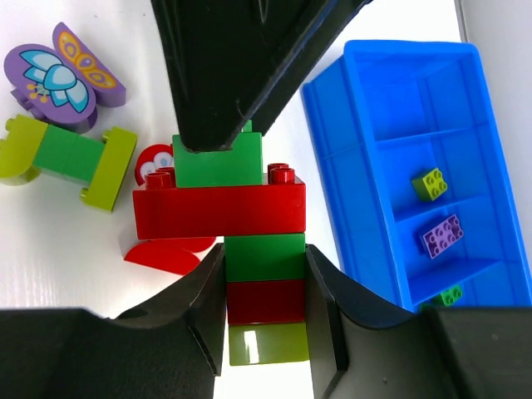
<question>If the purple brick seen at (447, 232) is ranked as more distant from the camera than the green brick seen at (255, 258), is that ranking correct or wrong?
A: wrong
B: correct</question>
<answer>B</answer>
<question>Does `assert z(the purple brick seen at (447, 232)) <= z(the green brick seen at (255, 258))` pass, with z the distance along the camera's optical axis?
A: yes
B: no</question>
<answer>B</answer>
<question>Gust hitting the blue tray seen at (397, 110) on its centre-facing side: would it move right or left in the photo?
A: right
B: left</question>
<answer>A</answer>
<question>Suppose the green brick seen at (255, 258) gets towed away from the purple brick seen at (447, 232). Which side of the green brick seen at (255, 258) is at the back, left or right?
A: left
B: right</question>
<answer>B</answer>
